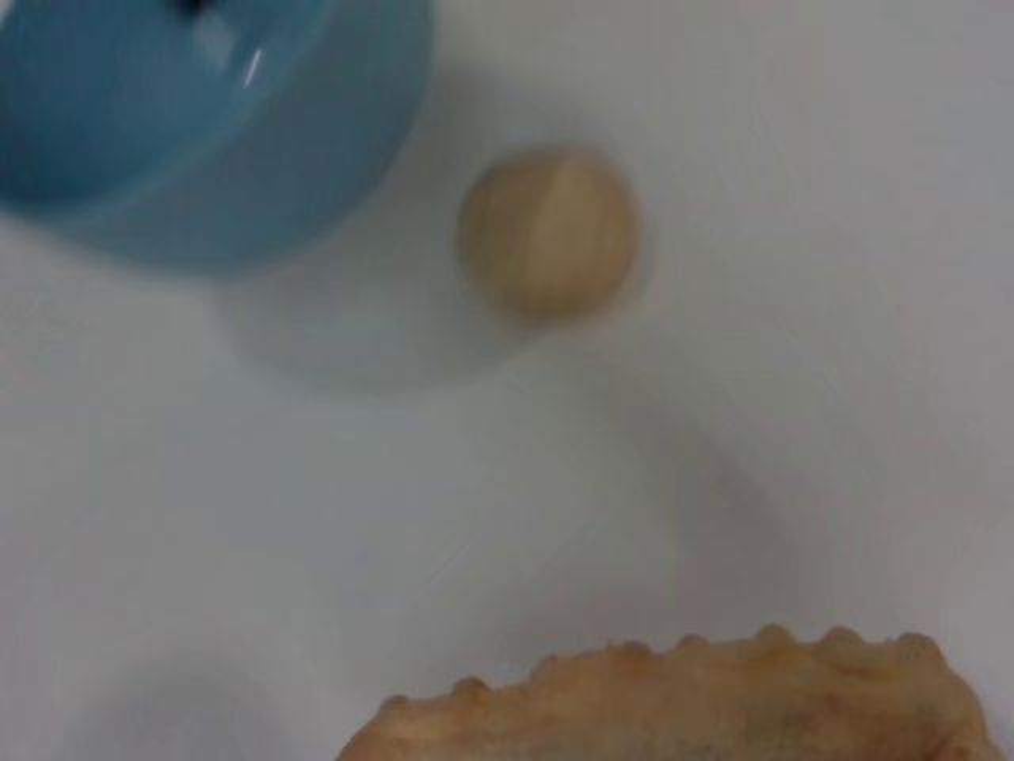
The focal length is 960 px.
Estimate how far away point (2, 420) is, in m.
0.344
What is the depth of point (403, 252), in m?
0.353
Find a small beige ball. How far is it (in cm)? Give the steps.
Location: (547, 225)
Opposite edges: (460, 240), (637, 228)
Size in the image = sqrt((637 - 460)**2 + (240 - 228)**2) = 177 px
Physical size ~ 6.0 cm
Depth = focal length * physical size / size in the image = 960 * 6.0 / 177 = 32.5 cm
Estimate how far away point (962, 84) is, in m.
0.351
